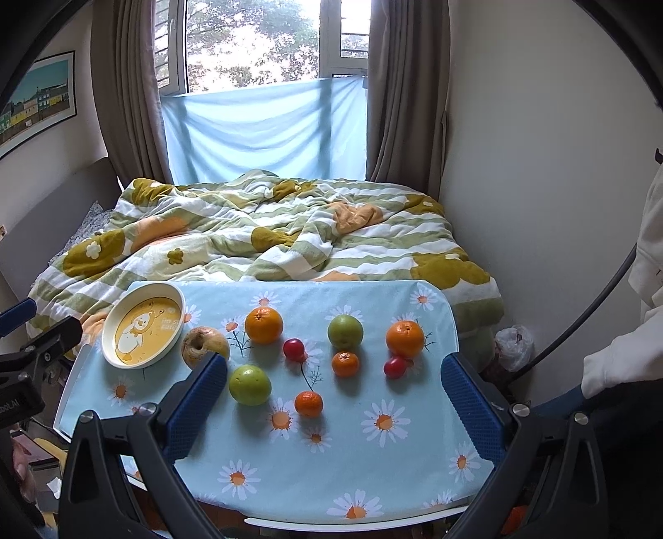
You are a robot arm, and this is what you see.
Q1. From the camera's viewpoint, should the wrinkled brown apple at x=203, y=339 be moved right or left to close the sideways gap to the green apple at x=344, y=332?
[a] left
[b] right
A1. [b]

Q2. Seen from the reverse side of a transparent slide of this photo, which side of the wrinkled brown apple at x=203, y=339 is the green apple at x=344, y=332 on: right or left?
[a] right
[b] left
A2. [b]

